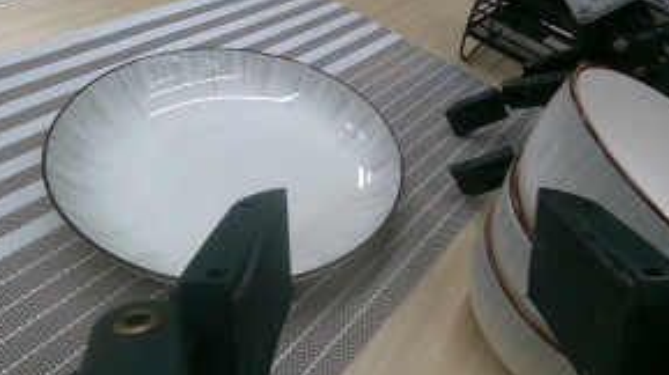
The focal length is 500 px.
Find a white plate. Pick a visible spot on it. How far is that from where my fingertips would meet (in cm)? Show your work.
Where the fingertips would meet: pixel (407, 227), depth ≈ 11.4 cm
White plate: pixel (202, 128), depth ≈ 30.5 cm
Ahead = object depth - fingertip depth = 30.5 - 11.4 = 19.1 cm
Right of the fingertips ≈ -10.8 cm
Down from the fingertips ≈ -4.8 cm
Distance = √(ahead² + right² + down²) = √(19.1² + (-10.8)² + (-4.8)²) = 22.5 cm
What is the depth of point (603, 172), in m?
0.151
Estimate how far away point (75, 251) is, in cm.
23.9
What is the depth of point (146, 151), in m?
0.283
